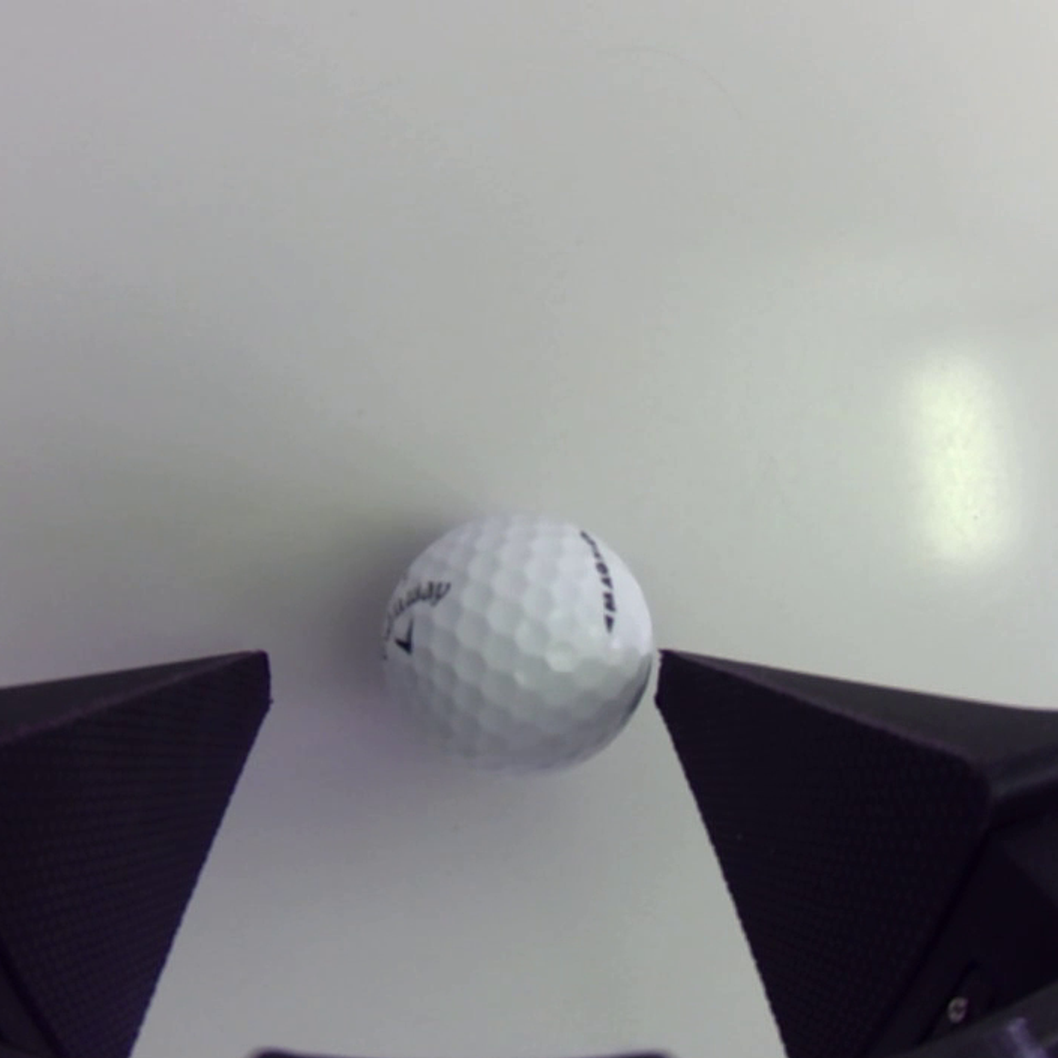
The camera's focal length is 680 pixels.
The physical width of the golf ball comes out to 4.1 cm.
